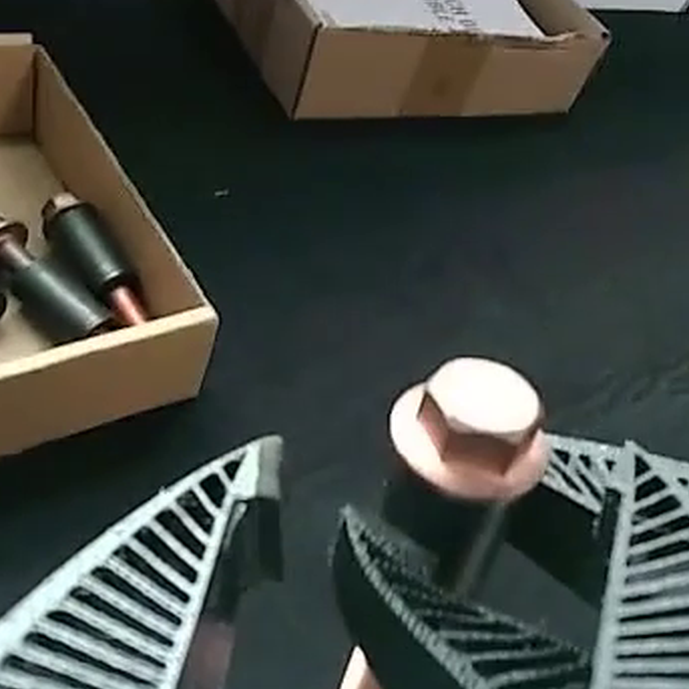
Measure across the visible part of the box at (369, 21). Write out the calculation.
Actual size: about 24.3 cm
Edge pixels: (219, 6), (607, 45)
Apparent size = sqrt((607 - 219)^2 + (45 - 6)^2) = 390 px
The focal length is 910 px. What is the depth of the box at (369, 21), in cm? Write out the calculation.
Distance from the camera = focal length * actual size / apparent size = 910 * 24.3 / 390 = 56.7 cm
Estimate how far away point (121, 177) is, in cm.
37.0
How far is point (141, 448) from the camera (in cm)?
34.1
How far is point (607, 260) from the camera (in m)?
0.515
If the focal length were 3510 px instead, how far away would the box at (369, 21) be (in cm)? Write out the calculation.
Distance from the camera = focal length * actual size / apparent size = 3510 * 24.3 / 390 = 218.7 cm
